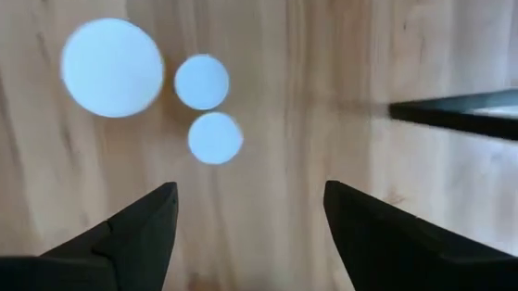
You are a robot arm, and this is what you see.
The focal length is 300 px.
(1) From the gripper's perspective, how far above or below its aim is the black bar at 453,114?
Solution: up by 1.7 cm
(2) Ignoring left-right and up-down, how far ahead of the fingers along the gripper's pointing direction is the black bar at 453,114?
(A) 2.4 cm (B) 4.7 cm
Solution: (B)
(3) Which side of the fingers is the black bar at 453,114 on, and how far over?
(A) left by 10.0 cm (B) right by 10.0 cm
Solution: (B)
